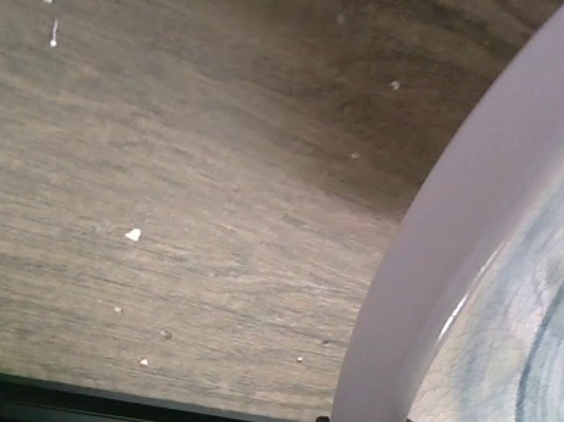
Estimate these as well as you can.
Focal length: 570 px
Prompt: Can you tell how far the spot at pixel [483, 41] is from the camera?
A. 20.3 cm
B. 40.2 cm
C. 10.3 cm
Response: A

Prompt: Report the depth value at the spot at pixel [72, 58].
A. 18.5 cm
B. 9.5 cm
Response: A

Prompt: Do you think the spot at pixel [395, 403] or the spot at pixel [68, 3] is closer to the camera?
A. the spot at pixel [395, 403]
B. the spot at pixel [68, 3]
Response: A

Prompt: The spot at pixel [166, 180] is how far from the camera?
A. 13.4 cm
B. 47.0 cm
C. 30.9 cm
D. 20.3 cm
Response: D

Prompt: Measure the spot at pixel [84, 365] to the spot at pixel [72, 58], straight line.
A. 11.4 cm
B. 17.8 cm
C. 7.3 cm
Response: A

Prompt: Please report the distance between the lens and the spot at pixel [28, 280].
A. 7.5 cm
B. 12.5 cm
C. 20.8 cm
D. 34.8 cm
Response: C

